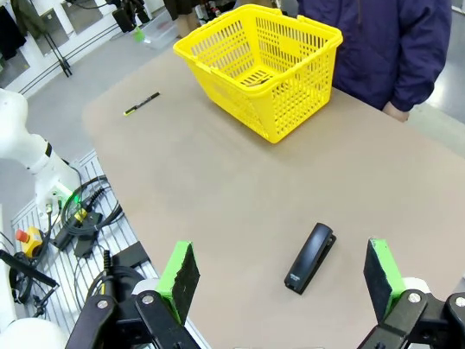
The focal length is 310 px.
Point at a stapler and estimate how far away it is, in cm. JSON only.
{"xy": [311, 257], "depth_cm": 47.0}
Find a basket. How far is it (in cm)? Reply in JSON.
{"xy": [257, 69], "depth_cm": 90.1}
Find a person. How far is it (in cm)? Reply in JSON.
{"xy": [372, 11], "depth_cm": 61.7}
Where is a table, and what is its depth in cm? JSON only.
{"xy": [258, 193], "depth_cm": 62.8}
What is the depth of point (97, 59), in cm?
348.9
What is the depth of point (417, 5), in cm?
56.5
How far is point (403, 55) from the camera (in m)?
0.671
